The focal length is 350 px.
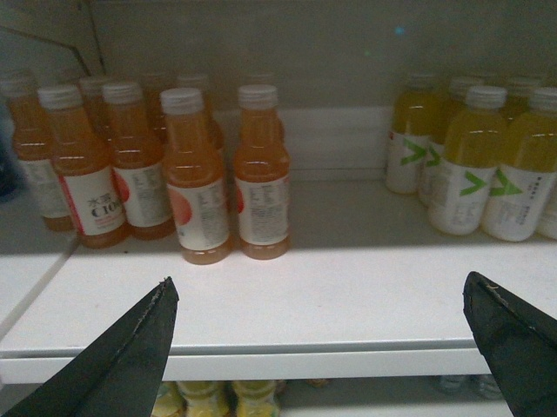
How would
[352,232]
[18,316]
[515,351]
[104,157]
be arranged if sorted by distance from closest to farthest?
[515,351] → [18,316] → [104,157] → [352,232]

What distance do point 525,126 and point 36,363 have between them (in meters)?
0.550

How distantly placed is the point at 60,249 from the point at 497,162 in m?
0.541

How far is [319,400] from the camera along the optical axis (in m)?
0.560

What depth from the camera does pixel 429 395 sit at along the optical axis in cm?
56.5

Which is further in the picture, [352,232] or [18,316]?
[352,232]

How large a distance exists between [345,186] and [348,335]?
0.309 m

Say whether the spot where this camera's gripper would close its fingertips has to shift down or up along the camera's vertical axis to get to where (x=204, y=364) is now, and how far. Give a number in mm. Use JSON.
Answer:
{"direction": "down", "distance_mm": 115}

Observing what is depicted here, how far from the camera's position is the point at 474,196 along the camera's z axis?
1.396 ft

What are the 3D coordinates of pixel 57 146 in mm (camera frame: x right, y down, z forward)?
(-253, -76, 385)

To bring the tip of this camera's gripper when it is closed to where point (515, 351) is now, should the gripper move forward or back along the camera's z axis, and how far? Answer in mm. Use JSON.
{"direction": "back", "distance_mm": 19}

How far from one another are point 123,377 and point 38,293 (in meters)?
0.396

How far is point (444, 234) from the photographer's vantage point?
467 mm

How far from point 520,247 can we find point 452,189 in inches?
4.52

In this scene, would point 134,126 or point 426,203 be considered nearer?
point 134,126

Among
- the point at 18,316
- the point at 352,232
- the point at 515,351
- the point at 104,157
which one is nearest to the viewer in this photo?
the point at 515,351

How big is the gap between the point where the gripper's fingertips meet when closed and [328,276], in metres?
0.307

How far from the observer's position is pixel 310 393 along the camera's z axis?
57.0cm

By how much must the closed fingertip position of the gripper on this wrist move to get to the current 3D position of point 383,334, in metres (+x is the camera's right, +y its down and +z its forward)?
(0.081, 0.089, 0.230)

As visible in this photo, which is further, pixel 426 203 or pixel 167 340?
pixel 426 203

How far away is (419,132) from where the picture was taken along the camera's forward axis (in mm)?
503

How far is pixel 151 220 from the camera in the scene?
1.457 ft

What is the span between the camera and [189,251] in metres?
0.410

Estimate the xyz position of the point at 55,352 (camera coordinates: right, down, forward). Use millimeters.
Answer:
(-212, 125, 319)

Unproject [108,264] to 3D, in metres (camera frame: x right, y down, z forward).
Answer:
(-0.214, 0.059, 0.419)

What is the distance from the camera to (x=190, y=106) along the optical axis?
0.338m

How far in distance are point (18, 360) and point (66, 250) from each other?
15.5cm
